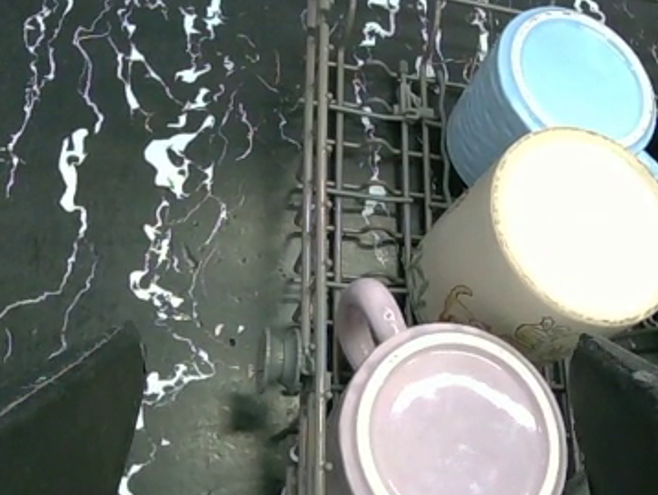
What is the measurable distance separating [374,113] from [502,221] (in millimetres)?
169

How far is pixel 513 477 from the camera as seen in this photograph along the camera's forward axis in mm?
296

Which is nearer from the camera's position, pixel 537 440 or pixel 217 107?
pixel 537 440

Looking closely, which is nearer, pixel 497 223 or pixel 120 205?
pixel 497 223

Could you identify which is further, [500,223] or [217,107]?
[217,107]

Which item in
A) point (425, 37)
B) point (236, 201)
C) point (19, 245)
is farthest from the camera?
point (425, 37)

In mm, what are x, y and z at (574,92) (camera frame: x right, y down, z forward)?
(134, -84, 386)

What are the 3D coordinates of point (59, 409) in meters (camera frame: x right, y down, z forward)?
(-0.041, 0.025, 0.110)

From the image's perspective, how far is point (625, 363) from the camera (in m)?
0.116

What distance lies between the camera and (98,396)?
0.126 m

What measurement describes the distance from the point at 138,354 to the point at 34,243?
26.9 cm

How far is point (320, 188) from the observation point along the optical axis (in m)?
0.333

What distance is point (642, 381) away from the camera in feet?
0.352

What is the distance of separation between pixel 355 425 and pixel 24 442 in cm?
20.5

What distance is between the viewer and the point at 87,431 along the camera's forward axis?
0.121 meters

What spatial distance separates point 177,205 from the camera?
1.367 feet

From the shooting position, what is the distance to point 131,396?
0.143 meters

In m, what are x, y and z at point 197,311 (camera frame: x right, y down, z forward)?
(-0.071, 0.035, 0.396)

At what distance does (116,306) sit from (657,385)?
32.6 centimetres

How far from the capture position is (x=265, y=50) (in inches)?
18.50

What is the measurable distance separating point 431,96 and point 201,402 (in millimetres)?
252

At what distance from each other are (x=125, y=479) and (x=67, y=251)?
12.5cm

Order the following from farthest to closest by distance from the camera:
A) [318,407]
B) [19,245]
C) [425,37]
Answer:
[425,37] > [19,245] > [318,407]
